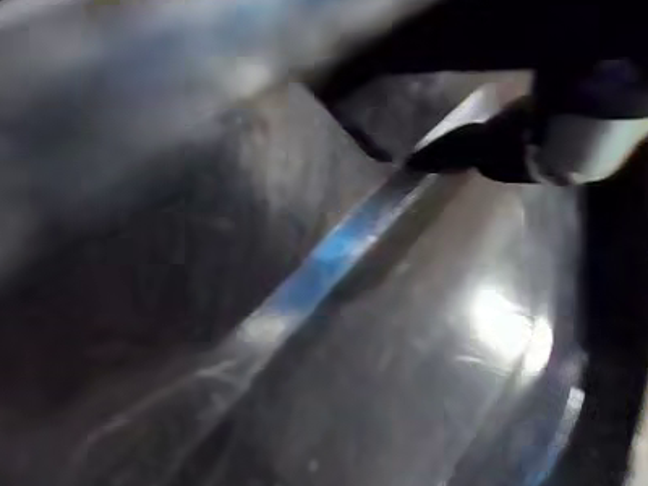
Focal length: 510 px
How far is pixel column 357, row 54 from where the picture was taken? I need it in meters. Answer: It's 0.075 m away.
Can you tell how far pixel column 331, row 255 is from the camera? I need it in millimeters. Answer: I'd say 90 mm.
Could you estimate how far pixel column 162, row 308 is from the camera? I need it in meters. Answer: Estimated at 0.079 m.
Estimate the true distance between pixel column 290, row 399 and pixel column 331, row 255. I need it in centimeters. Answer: About 2.5 cm.
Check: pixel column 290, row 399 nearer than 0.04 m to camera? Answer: No
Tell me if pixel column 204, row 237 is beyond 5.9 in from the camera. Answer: No
